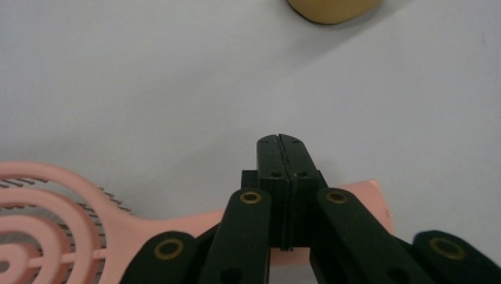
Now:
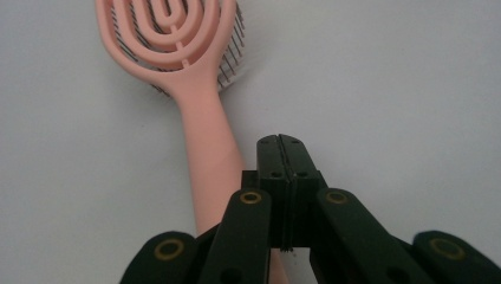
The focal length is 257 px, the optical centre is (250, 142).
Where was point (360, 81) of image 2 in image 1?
hidden
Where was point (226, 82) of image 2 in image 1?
hidden
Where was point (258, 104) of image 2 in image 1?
hidden
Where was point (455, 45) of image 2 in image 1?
[424, 201]
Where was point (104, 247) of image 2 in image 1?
out of view
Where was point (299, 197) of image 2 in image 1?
on the gripper
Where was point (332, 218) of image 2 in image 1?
on the gripper
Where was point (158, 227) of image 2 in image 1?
out of view
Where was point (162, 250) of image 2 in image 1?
on the gripper
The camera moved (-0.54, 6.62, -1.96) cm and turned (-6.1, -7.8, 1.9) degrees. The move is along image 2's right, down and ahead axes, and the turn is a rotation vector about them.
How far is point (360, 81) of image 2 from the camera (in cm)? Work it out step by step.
Match in image 1: hidden, so can't triangulate
Depth by eye ~ 13.8 cm
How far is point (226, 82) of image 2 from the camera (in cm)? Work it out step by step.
Match in image 1: hidden, so can't triangulate
Depth by eye ~ 14.8 cm
